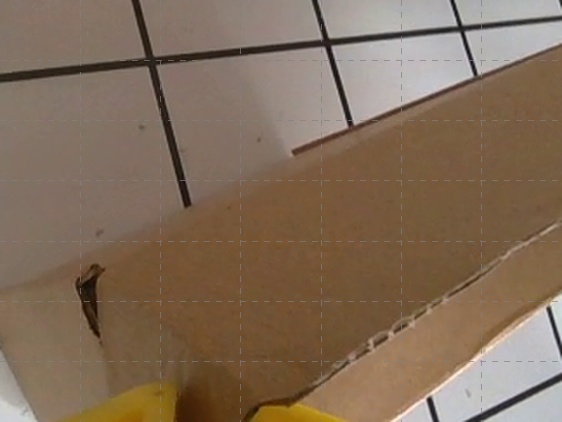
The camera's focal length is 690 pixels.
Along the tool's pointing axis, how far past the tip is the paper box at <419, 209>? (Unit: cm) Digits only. 3.4
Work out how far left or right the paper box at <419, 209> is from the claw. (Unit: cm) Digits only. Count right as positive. +3.8
